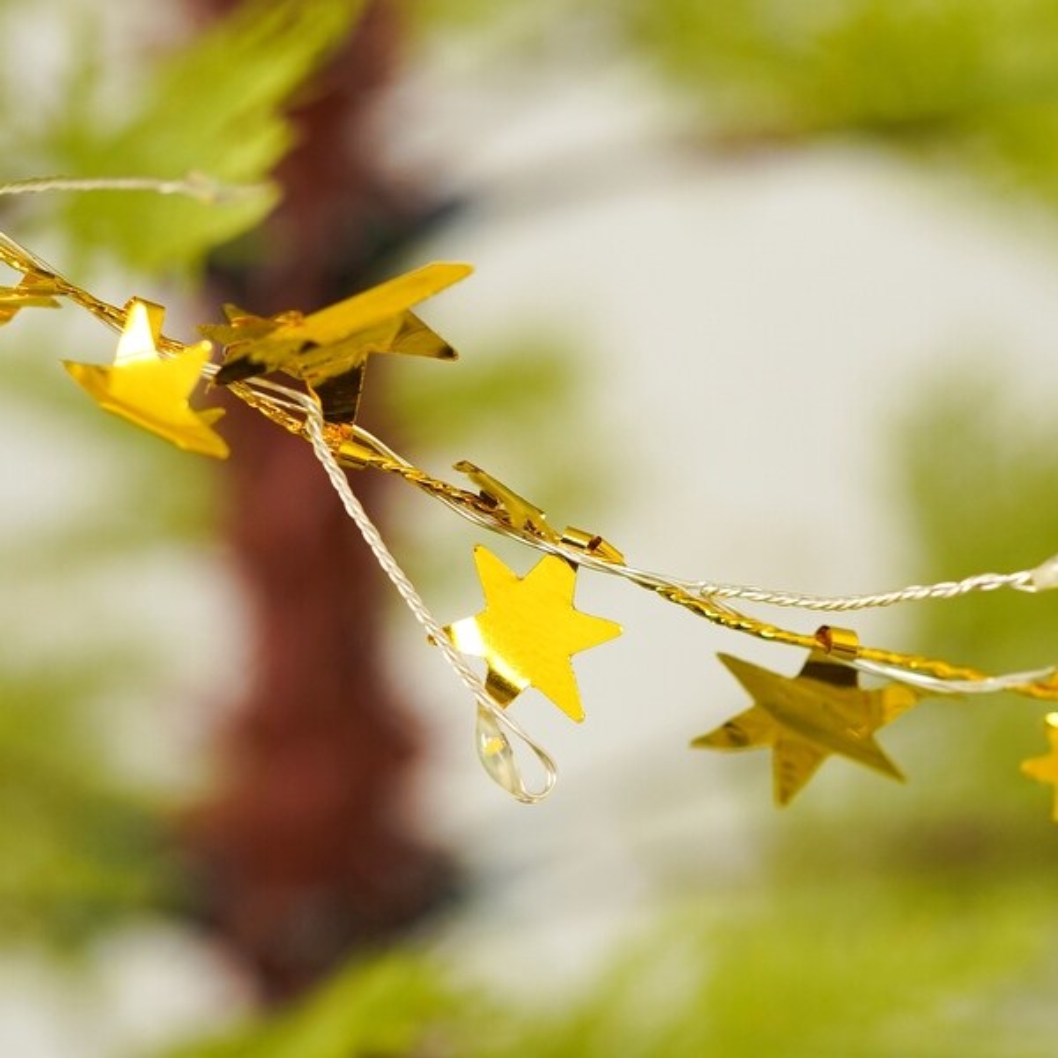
[request] Report the longest visible dimension of the teardrop wire loop. [cm]
[reply] At full length, the teardrop wire loop measures close to 4.7 centimetres.
[request] I'd like the distance from the camera to the reflective metallic star seen at column 337, row 339. [cm]
[reply] The range from the camera to the reflective metallic star seen at column 337, row 339 is 21.1 centimetres.
[request] Find the depth of the teardrop wire loop. [cm]
[reply] The teardrop wire loop appears at a camera distance of 22.1 centimetres.
